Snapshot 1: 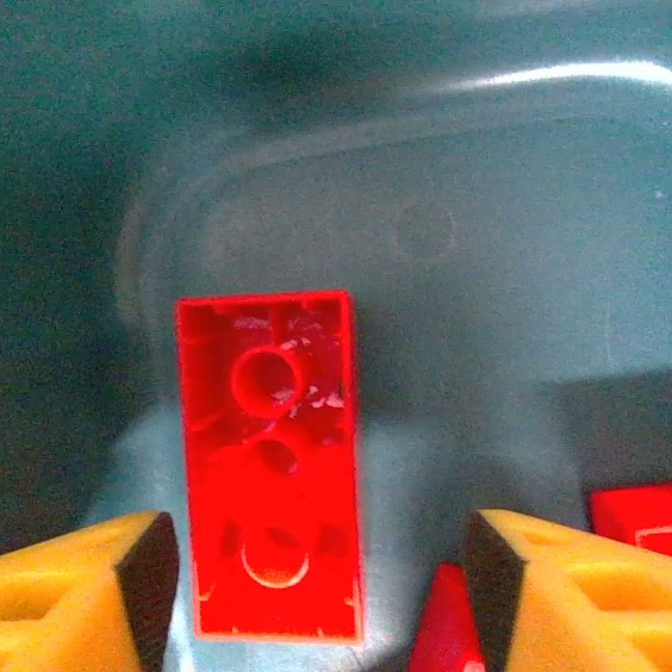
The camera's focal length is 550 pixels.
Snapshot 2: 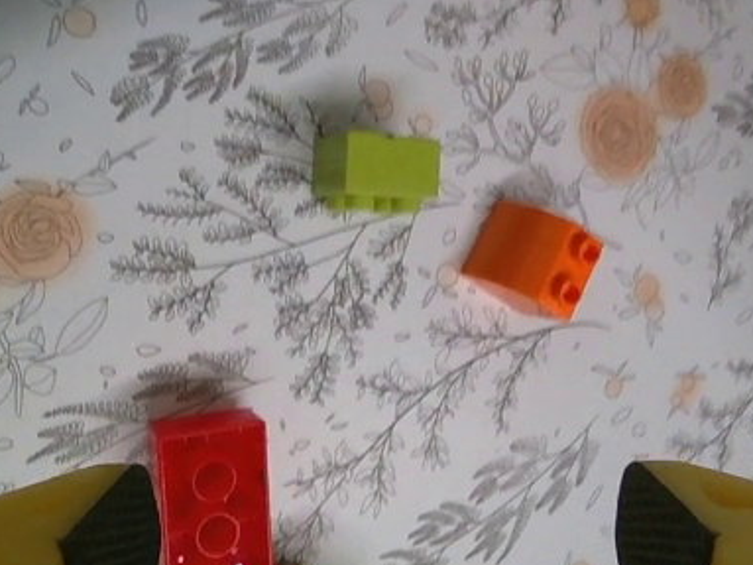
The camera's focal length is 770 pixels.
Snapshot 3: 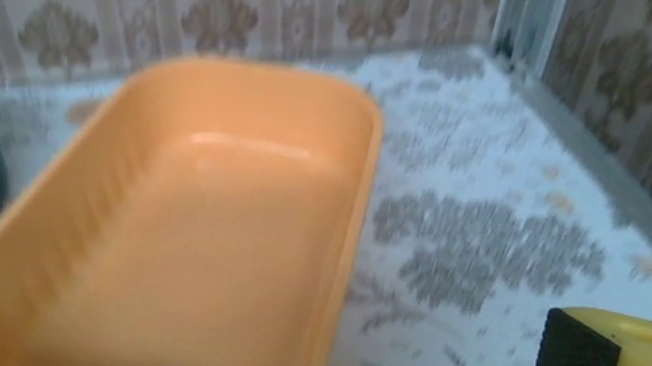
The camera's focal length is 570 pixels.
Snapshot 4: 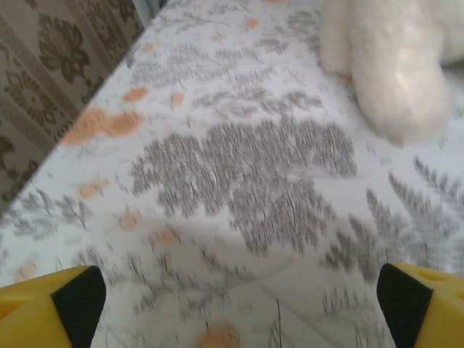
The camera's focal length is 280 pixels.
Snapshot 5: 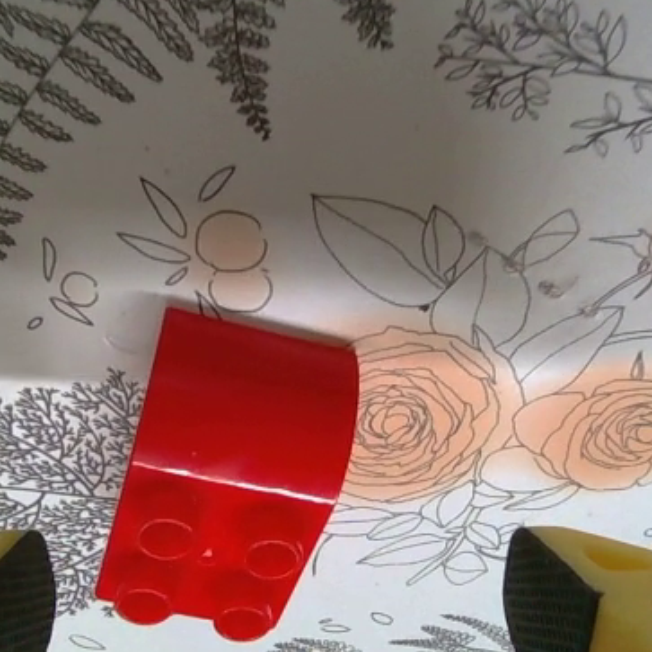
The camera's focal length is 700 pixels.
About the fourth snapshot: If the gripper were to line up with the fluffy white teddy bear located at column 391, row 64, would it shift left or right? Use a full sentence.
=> Relative to the gripper, the fluffy white teddy bear located at column 391, row 64 is on the right.
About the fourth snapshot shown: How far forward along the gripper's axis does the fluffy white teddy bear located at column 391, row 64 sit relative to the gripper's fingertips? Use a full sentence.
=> In the gripper's forward direction, the gap from the tips to the fluffy white teddy bear located at column 391, row 64 measures 10.1 cm.
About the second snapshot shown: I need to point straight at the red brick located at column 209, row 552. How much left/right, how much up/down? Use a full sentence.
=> The horizontal and vertical correction to target the red brick located at column 209, row 552 is 4.9 cm left and 11.1 cm down.
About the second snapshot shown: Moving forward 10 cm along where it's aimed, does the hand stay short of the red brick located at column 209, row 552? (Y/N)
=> N
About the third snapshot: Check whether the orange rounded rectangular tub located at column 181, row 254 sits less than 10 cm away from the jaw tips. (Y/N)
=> N
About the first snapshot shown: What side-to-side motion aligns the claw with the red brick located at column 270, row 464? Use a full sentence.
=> Taken left-right from the claw, the red brick located at column 270, row 464 is located 0.9 cm left.
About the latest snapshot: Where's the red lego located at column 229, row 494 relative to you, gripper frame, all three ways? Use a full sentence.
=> My fingers reach the red lego located at column 229, row 494 once I move 0.7 cm left, 0.1 cm up and 1.2 cm forward.
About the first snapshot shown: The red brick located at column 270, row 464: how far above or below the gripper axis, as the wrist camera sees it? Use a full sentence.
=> In the wrist camera image, the vertical offset of the red brick located at column 270, row 464 from the gripper's pointing line is 0.3 cm up.
